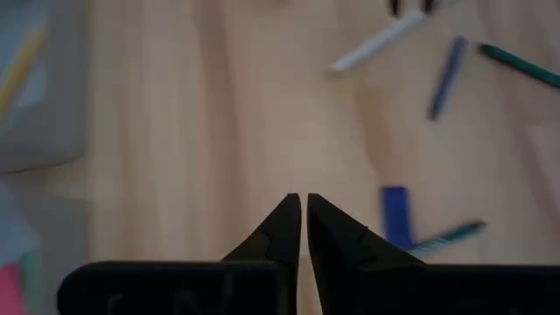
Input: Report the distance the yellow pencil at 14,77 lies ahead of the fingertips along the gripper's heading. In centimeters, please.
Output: 19cm.
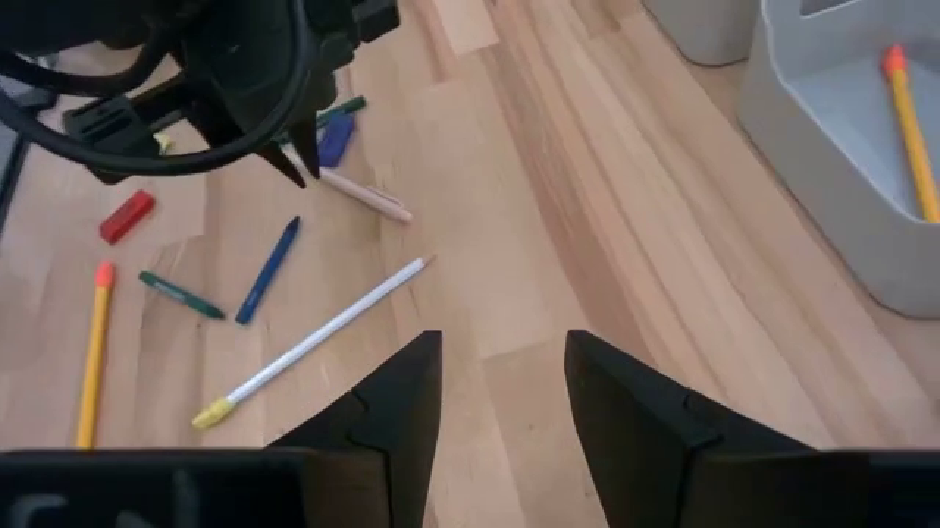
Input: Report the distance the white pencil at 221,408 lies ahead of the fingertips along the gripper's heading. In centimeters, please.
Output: 15cm.
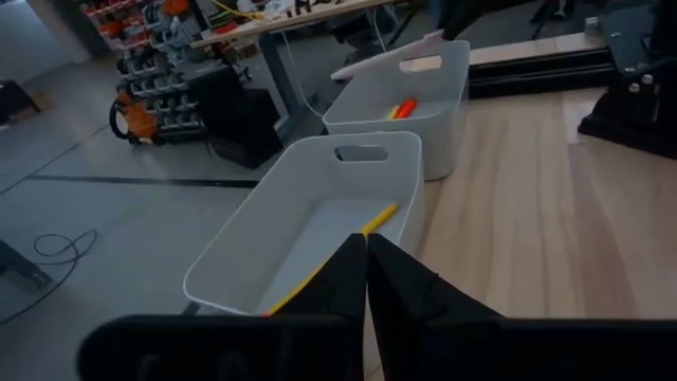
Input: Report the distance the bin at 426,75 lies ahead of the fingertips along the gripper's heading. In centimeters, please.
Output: 41cm.
